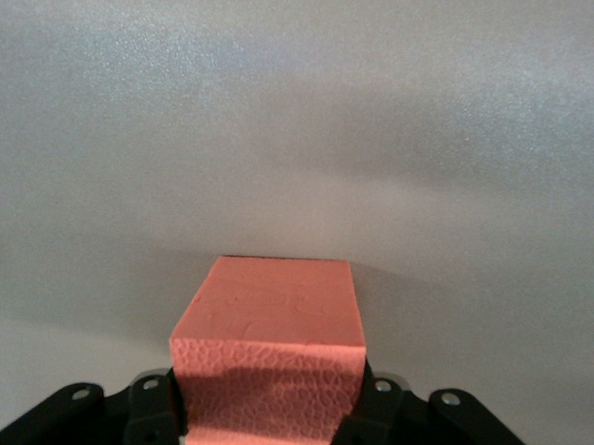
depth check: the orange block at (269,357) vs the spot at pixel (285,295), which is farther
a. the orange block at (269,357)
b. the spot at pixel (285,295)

b

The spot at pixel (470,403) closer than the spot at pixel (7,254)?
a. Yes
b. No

a

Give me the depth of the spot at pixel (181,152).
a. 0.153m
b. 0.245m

a

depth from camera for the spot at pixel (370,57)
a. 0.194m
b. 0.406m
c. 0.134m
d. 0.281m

c

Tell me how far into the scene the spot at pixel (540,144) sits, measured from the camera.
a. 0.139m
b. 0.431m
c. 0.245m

a

